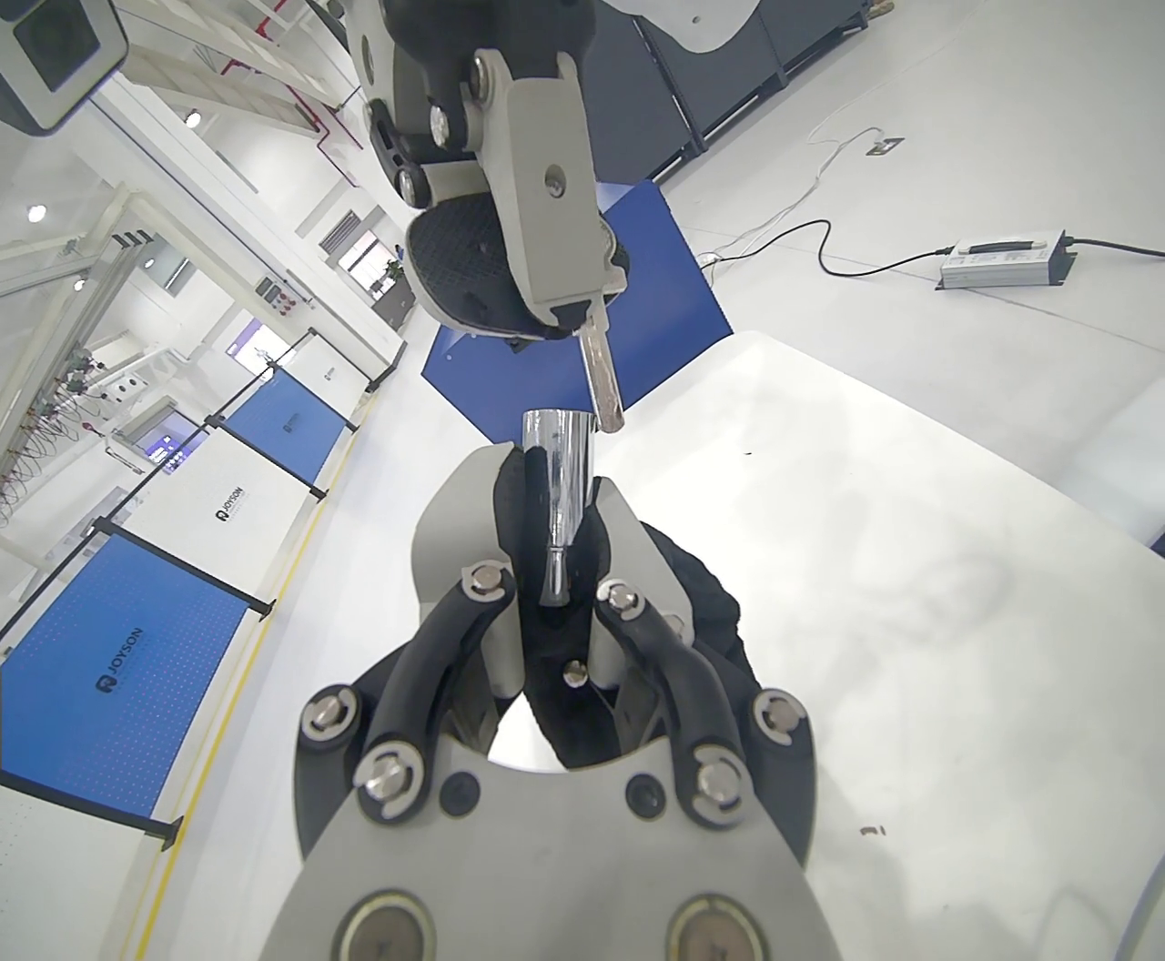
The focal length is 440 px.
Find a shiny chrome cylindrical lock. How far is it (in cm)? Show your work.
Position in the image: (564, 435)
Endpoints: (558, 409), (558, 606)
Size in pixels = 606 − 409 = 197 px
Physical size ≈ 5.3 cm
Depth = focal length × physical size / size in pixels = 440 × 5.3 / 197 = 11.8 cm
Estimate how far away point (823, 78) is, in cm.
281.2
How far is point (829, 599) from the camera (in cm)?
30.3
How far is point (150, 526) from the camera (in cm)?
278.4
